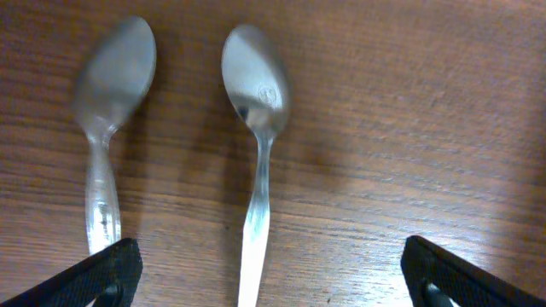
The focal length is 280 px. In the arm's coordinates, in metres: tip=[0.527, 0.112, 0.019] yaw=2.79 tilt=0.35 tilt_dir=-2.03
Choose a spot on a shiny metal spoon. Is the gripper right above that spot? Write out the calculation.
Shiny metal spoon: at (113, 85)
Going straight down, the gripper lands at: (269, 231)
Offset right in the image ≈ -0.055 m
Offset up in the image ≈ 0.057 m
Image right, in the arm's axes = (cos(yaw), sin(yaw)) = (cos(2.79), sin(2.79)) = (-0.939, 0.344)
Image up, in the arm's axes = (-sin(yaw), cos(yaw)) = (-0.344, -0.939)
Move = offset right × image right + offset up × image up = -0.055 × (-0.939, 0.344) + 0.057 × (-0.344, -0.939) = (0.032, -0.072) m
Goal = tip + move = (0.527, 0.112) + (0.032, -0.072) = (0.559, 0.040) m
Distance to move = √(0.032² + (-0.072)²) = 0.079 m
Lined up (within 0.02 m)? 0.079 ≥ 0.02, so no
